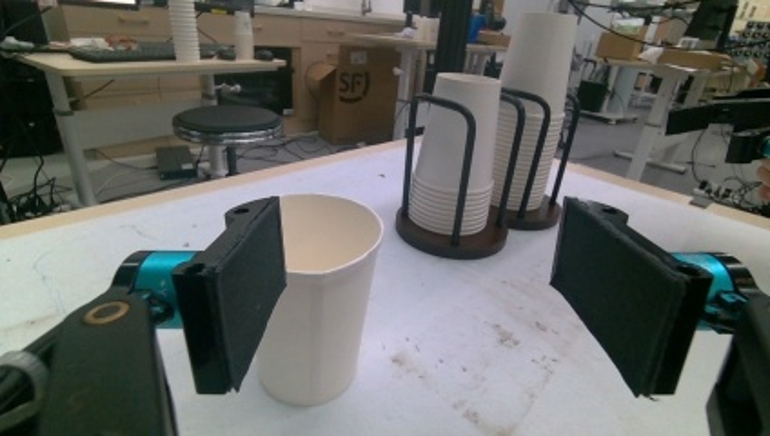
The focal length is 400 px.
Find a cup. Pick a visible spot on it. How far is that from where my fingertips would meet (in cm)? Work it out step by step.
Where the fingertips would meet: at (418, 244), depth ≈ 11.4 cm
Cup: at (318, 295), depth ≈ 16.2 cm
Forward = object depth - fingertip depth = 16.2 - 11.4 = 4.8 cm
Right of the fingertips ≈ -3.7 cm
Down from the fingertips ≈ 2.4 cm
Total distance = sqrt(forward^2 + right^2 + down^2) = sqrt(4.8^2 + (-3.7)^2 + 2.4^2) = 6.5 cm
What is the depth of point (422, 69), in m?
2.53
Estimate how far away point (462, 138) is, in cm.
32.0
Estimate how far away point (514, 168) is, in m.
0.35
